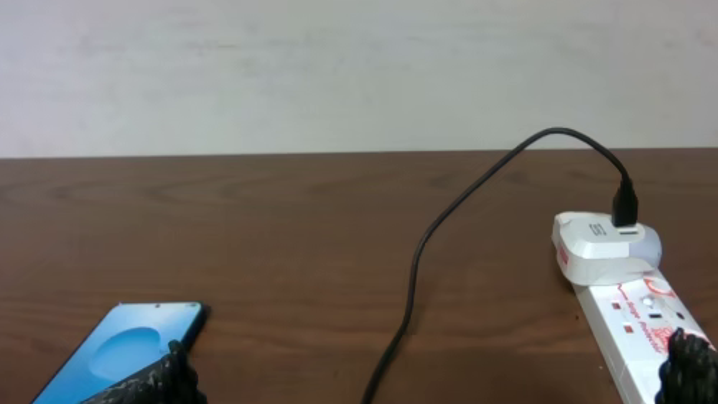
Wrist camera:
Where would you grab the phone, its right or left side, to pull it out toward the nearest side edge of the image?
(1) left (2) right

1

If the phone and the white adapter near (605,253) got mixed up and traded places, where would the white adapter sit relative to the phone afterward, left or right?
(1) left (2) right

1

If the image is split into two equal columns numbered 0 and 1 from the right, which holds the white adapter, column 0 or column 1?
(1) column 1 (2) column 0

2

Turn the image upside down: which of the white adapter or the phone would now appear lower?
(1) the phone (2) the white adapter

2

